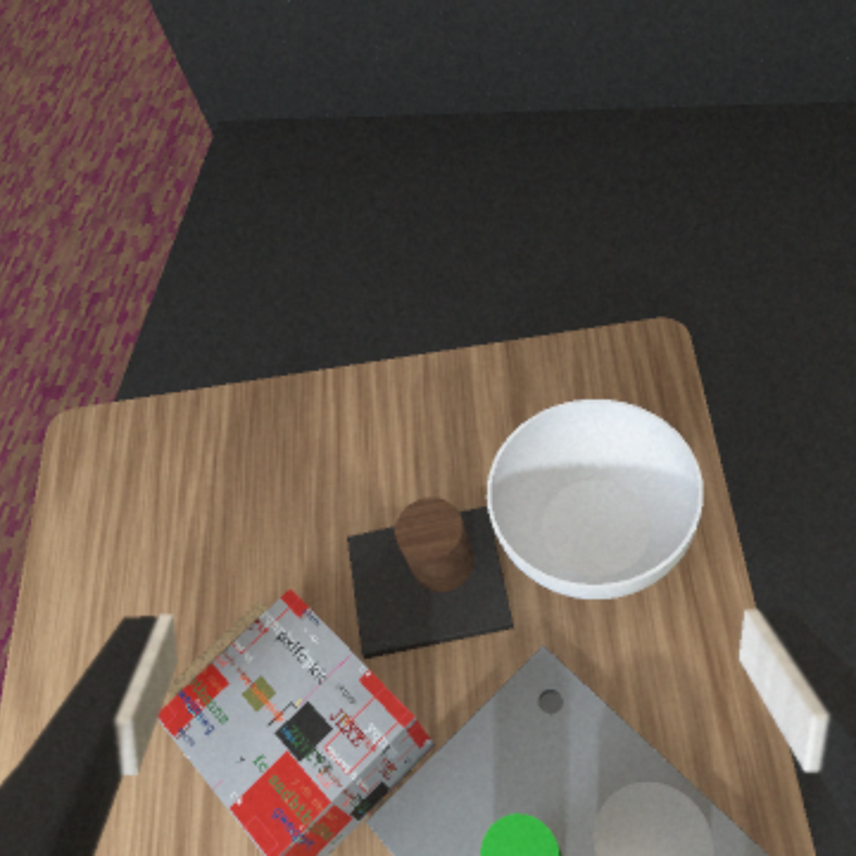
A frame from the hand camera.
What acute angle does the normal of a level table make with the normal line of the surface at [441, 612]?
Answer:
0 deg
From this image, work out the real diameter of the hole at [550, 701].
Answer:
1.3 cm
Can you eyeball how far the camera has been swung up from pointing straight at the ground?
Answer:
32 deg
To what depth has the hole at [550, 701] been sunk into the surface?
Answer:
0.7 cm
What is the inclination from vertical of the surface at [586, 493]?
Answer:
89 deg
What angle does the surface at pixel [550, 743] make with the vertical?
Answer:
90 deg
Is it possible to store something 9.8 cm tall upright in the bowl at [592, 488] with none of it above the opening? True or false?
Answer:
false
